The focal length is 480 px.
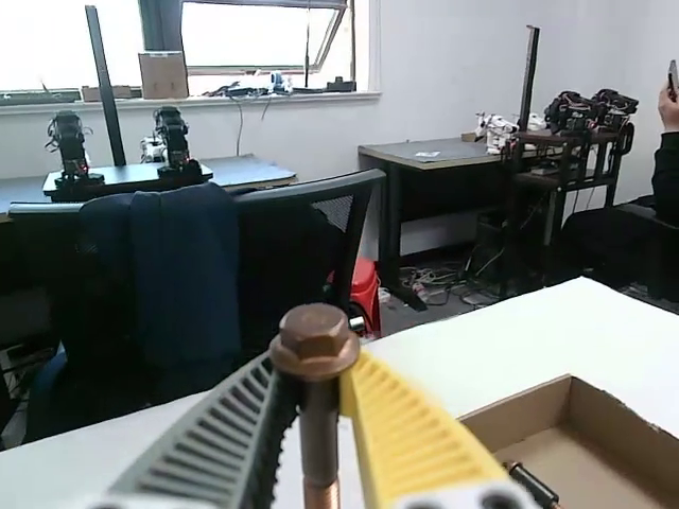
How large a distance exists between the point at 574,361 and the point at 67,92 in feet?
6.279

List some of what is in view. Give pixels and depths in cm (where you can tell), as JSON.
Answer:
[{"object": "dark jacket", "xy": [175, 276], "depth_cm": 57.9}, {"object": "black mesh chair", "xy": [319, 244]}, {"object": "desk", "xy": [446, 159], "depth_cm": 188.8}]

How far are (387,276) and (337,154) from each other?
0.642 m

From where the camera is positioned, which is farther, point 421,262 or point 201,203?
point 421,262

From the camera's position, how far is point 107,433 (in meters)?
0.507

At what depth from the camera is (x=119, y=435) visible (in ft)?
1.650

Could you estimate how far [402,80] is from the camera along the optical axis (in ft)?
7.418

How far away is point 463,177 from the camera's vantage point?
2.484m

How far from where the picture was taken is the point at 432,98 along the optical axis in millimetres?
2352

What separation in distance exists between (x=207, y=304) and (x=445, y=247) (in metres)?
2.234

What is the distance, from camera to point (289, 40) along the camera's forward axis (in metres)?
2.058

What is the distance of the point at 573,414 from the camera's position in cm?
46.9

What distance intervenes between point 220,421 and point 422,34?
242.8 cm

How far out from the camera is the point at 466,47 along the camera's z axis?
2.341 metres

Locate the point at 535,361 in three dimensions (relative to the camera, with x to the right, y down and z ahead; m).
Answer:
(0.240, 0.127, 0.595)

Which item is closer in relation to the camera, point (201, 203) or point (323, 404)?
point (323, 404)

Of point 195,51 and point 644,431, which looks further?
point 195,51

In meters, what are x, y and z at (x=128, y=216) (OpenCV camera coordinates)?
(-0.254, -0.049, 0.575)
